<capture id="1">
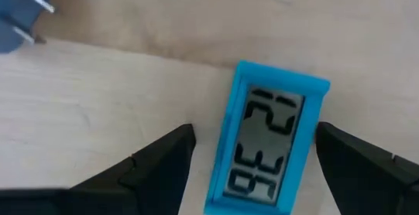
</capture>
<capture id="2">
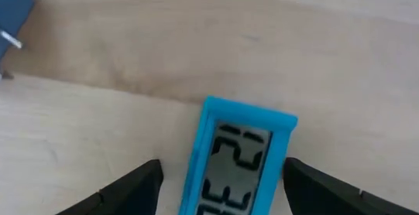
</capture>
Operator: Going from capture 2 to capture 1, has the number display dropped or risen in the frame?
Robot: risen
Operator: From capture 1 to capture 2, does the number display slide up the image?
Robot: no
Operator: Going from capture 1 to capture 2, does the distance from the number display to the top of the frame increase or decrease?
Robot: increase
